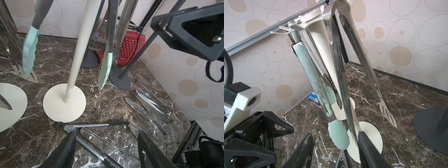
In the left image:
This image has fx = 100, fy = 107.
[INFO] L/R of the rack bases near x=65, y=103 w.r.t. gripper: Left
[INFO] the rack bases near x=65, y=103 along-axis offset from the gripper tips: 20.0 cm
